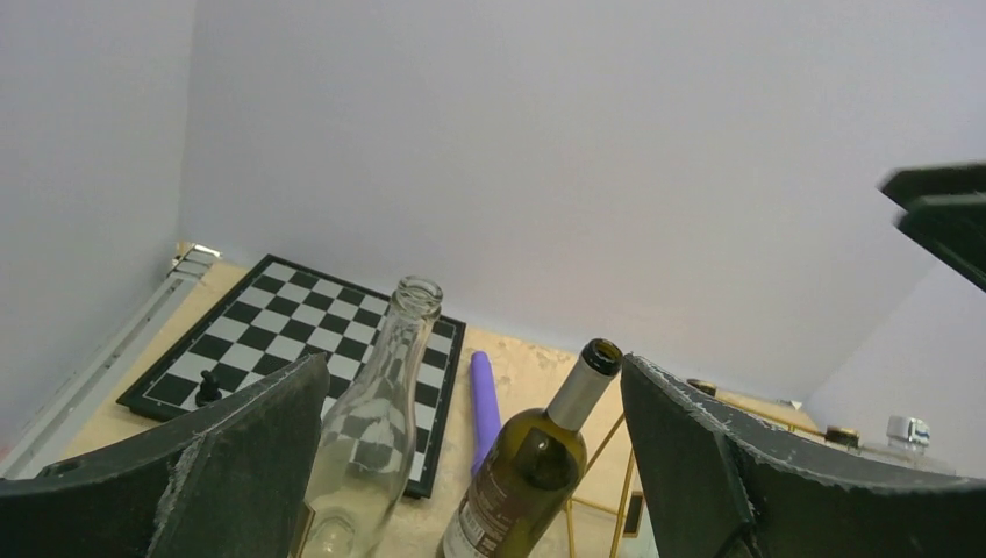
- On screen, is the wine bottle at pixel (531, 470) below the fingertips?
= yes
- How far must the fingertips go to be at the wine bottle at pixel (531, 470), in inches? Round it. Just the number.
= 10
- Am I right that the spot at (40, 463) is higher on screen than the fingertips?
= no
